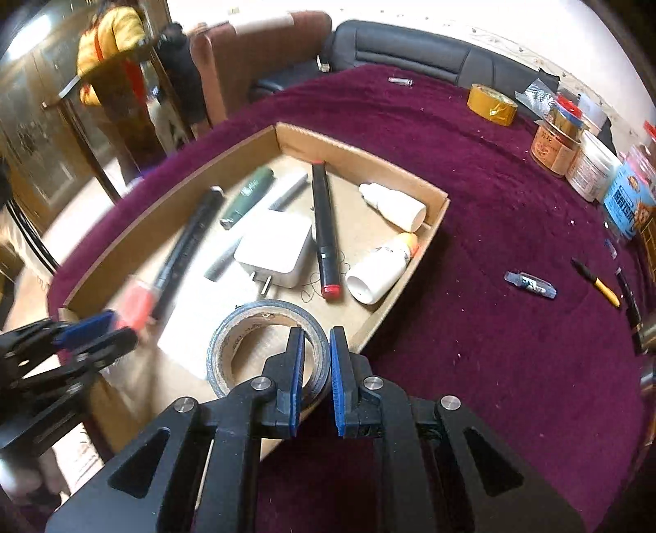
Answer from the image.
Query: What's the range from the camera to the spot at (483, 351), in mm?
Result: 146
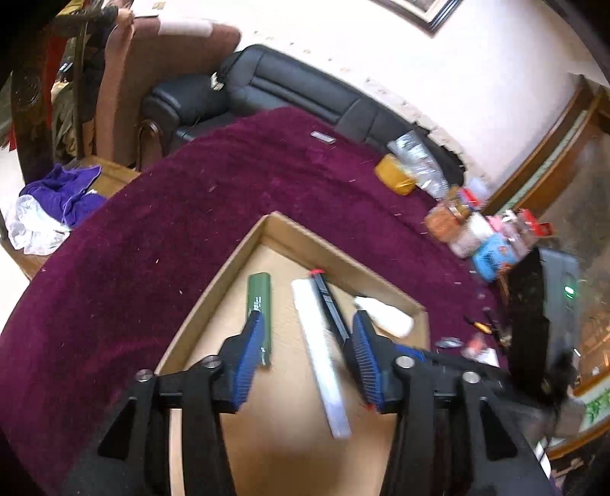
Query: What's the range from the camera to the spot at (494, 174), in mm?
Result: 1362
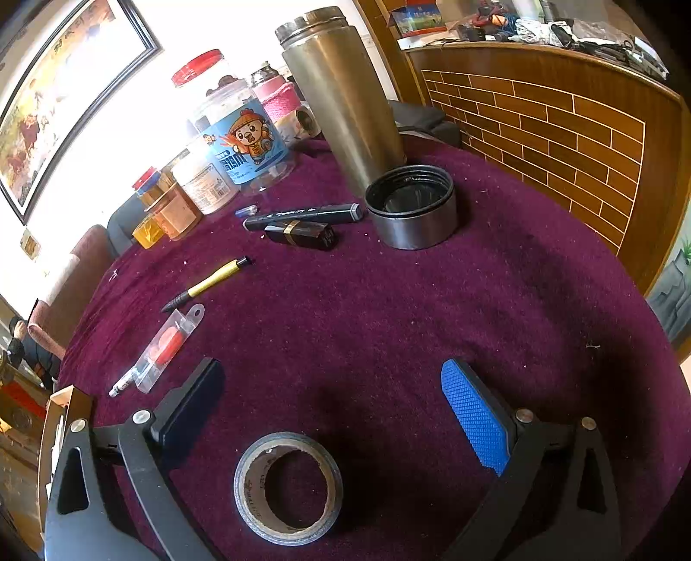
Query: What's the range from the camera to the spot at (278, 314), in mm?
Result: 189
